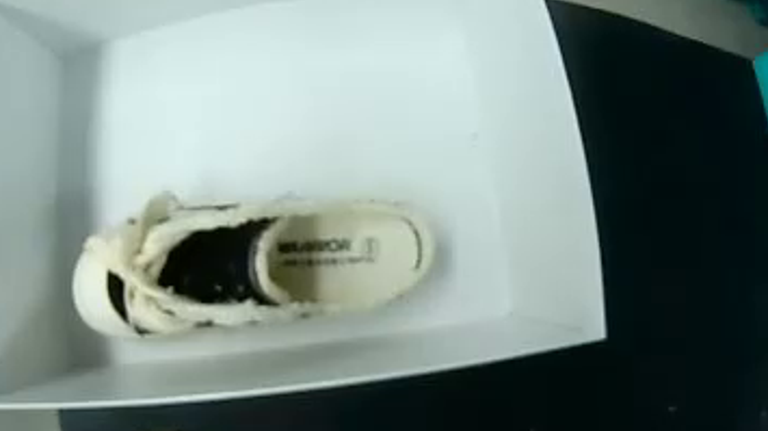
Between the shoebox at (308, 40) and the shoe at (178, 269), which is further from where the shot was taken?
The shoebox.
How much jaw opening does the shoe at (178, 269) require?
~67 mm.
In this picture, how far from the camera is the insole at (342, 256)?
~314 mm.
